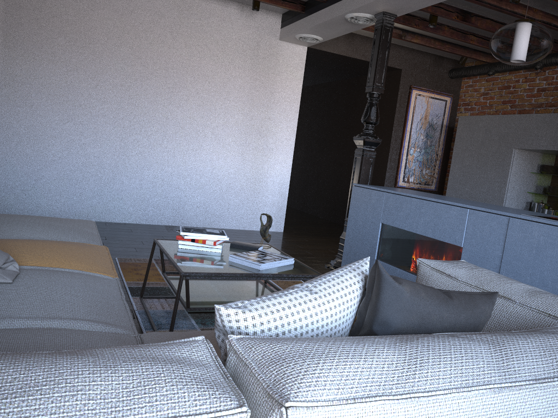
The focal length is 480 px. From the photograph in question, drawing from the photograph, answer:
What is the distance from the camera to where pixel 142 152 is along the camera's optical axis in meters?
5.56

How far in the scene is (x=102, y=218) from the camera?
551 centimetres

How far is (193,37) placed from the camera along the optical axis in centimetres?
559

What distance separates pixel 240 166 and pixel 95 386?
5479 mm

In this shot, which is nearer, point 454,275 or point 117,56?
point 454,275

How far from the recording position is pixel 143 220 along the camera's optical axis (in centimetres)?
569

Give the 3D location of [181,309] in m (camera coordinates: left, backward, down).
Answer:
(0.58, -2.90, 0.59)

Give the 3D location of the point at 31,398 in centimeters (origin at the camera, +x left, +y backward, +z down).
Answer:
(31, -61, 24)

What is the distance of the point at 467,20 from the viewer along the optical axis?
5025mm

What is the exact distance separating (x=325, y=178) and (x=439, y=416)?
7817 mm

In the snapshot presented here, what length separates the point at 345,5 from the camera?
4.59 meters

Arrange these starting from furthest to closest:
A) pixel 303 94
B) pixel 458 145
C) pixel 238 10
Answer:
pixel 303 94, pixel 458 145, pixel 238 10

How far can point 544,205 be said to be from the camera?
18.0 ft

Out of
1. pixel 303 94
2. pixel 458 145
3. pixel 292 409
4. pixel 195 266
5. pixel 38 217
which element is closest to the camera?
pixel 292 409

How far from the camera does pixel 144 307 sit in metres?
2.79

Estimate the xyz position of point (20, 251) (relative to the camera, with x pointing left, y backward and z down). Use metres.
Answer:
(1.17, -2.20, 0.18)

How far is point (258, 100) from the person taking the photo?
6028 millimetres

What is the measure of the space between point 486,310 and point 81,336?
115 cm

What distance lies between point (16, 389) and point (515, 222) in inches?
106

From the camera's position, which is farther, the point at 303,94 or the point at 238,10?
the point at 303,94

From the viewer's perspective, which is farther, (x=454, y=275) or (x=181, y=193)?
(x=181, y=193)

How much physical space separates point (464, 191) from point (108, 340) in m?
5.51

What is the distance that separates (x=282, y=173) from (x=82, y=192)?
8.02ft
